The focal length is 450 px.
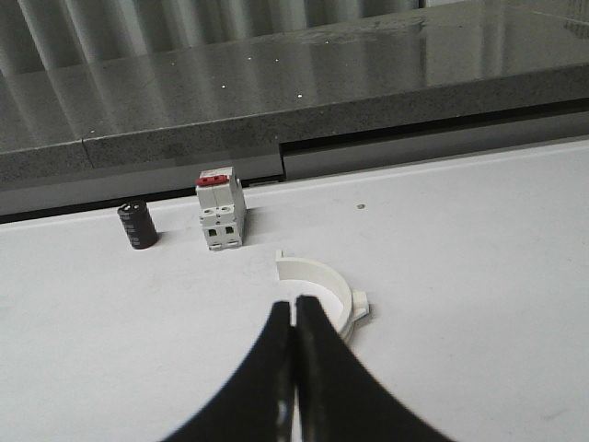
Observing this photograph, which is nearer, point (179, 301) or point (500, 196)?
point (179, 301)

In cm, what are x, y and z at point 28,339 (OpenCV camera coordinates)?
(-22.7, 11.1, 39.5)

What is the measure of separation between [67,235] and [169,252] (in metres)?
0.156

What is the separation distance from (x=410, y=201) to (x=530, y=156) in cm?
16.7

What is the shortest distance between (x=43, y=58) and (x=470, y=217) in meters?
1.023

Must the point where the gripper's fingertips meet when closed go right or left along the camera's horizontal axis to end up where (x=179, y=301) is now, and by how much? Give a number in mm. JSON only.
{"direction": "left", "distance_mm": 104}

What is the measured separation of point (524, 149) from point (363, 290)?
314mm

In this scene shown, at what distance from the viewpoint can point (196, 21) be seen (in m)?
1.025

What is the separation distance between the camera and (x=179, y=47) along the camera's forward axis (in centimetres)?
107.2

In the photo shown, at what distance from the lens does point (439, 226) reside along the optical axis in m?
0.446

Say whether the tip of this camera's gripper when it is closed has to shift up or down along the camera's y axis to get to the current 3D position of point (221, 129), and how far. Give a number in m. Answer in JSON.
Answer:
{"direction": "up", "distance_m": 0.128}

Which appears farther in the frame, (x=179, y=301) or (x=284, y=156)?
(x=284, y=156)

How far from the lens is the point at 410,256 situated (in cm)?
41.2

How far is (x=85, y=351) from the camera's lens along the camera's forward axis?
372 millimetres

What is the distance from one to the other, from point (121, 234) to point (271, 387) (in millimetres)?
493

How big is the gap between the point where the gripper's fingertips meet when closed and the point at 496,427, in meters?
0.209

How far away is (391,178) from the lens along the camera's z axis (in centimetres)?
54.4

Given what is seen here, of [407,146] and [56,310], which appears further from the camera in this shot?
[407,146]

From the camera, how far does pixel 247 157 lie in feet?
1.889

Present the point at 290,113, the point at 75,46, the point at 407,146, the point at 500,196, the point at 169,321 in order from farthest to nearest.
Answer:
the point at 75,46
the point at 407,146
the point at 290,113
the point at 500,196
the point at 169,321

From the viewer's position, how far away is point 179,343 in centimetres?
36.2

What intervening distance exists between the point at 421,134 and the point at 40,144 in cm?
46.8

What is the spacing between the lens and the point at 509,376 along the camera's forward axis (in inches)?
11.44

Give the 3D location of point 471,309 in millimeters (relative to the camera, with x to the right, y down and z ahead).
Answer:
(136, 75, 345)

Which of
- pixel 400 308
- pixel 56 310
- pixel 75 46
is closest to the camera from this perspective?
pixel 400 308

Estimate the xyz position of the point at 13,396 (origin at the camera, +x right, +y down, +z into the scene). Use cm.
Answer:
(-20.8, 13.9, 34.1)

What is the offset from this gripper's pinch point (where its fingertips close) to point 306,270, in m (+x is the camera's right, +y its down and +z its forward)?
(0.010, 0.021, 0.282)
